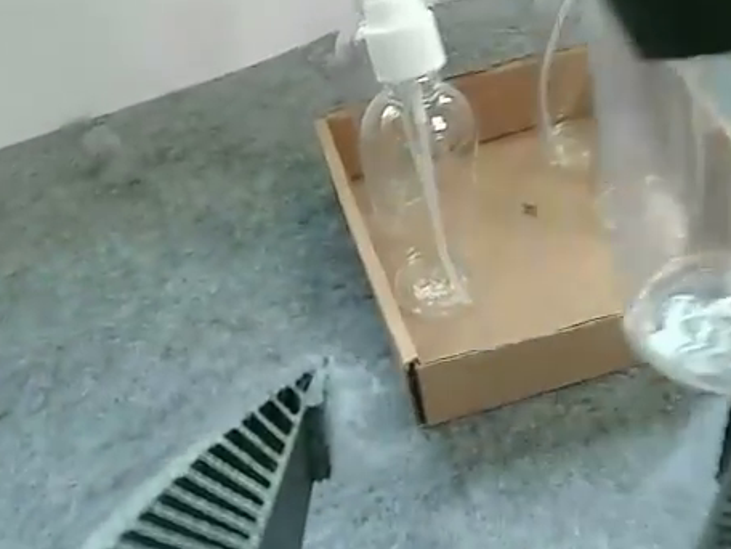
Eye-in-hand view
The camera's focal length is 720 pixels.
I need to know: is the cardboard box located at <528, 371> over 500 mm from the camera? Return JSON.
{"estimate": false}
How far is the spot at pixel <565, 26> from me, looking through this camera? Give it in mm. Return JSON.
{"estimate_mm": 311}
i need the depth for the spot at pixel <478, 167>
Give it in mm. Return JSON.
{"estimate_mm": 360}
